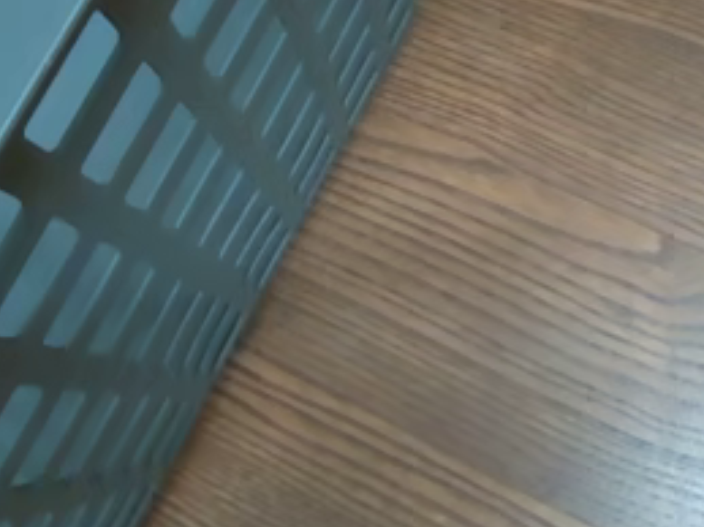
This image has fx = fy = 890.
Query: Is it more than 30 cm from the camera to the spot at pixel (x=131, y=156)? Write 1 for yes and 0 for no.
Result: 0
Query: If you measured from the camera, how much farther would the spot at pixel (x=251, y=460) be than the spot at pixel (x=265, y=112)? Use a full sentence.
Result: Depth-wise, the spot at pixel (x=251, y=460) exceeds the spot at pixel (x=265, y=112) by 12.0 cm.
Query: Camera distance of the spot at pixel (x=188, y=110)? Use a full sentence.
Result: From the viewpoint of this photo, the spot at pixel (x=188, y=110) is 21.2 cm away.
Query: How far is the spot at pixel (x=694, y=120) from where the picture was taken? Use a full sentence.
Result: In camera coordinates, the spot at pixel (x=694, y=120) has a depth of 37.7 cm.
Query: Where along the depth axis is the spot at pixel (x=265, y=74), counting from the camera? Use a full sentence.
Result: The distance from the camera to the spot at pixel (x=265, y=74) comes out to 24.7 cm.
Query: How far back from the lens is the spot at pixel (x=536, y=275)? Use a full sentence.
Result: The camera is separated from the spot at pixel (x=536, y=275) by 37.5 cm.
